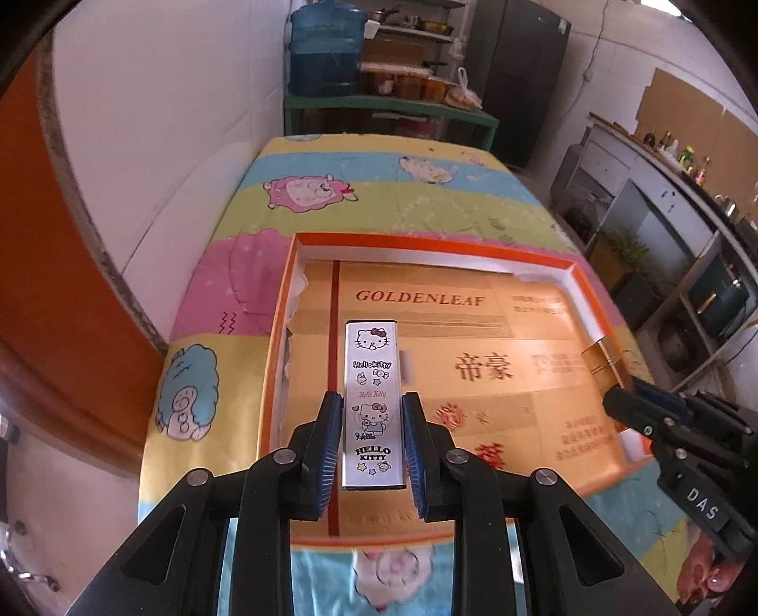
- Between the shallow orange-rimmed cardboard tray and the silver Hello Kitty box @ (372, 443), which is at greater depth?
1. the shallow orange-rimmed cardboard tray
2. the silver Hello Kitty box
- 1
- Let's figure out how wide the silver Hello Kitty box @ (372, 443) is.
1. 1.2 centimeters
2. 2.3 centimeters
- 2
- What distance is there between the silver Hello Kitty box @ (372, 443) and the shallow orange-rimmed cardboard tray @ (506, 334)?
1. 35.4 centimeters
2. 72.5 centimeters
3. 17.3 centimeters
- 3
